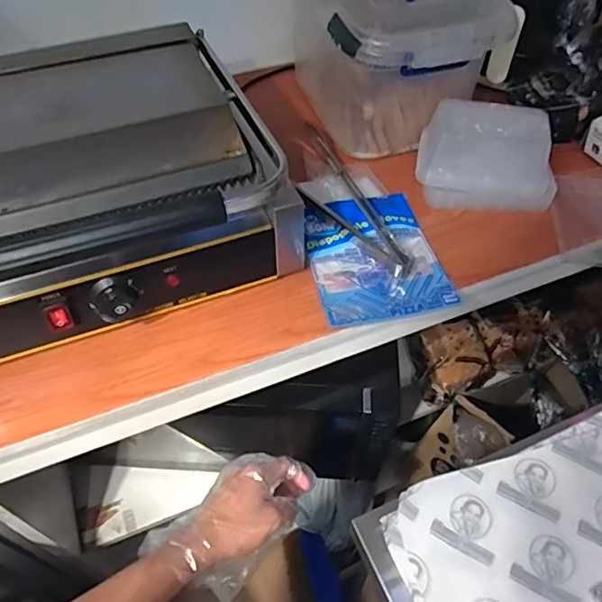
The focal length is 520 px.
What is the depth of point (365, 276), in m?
0.65
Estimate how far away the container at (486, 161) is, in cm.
69.8
